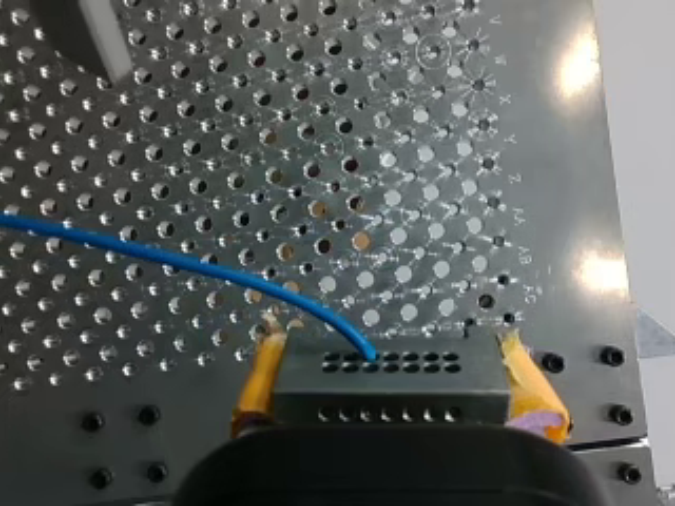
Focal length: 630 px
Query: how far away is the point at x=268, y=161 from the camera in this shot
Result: 33.4 cm
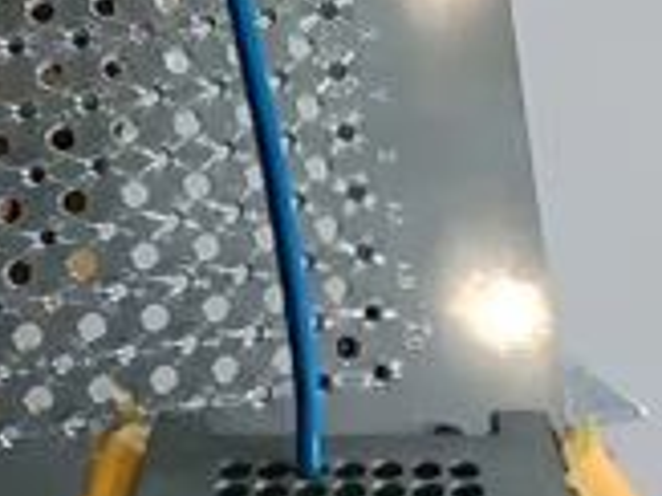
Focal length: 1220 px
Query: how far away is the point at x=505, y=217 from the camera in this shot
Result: 40.7 cm
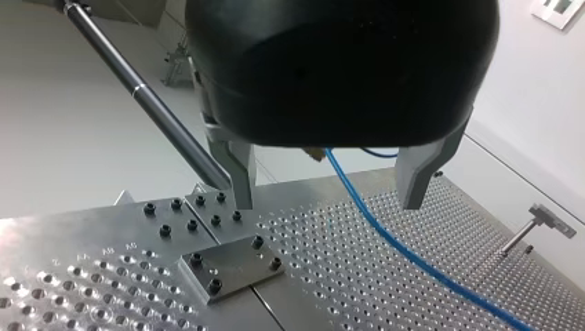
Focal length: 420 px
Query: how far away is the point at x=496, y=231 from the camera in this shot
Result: 85.8 cm
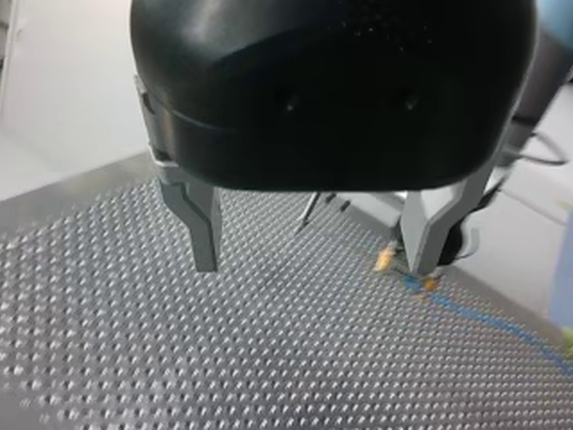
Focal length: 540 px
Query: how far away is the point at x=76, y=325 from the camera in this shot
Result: 50.3 cm
